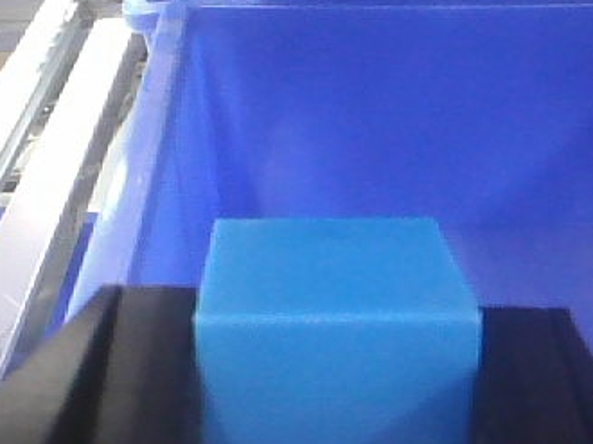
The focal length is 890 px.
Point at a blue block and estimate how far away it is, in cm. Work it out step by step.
Position in the image: (338, 326)
Edges: (203, 388), (469, 388)
Apparent size = 469 - 203 = 266 px
True size ≈ 3.2 cm
Depth = focal length · true size / apparent size = 890 · 3.2 / 266 = 10.7 cm
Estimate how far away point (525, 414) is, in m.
0.092
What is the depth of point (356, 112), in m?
0.572
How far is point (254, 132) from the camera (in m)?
0.576
